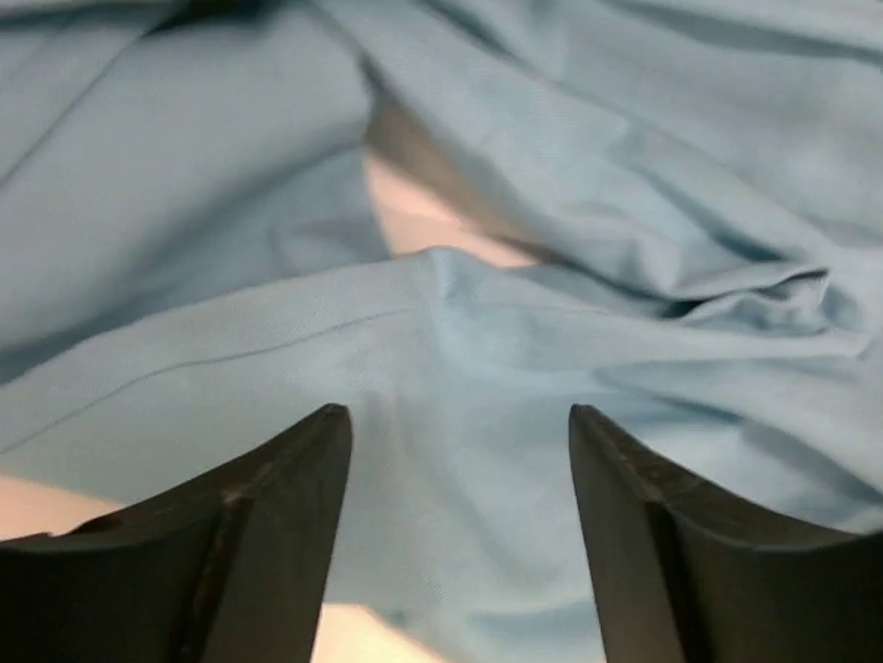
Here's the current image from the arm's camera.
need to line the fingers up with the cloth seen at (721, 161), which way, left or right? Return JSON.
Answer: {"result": "right"}
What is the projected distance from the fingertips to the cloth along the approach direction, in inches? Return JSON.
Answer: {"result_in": 7.1}
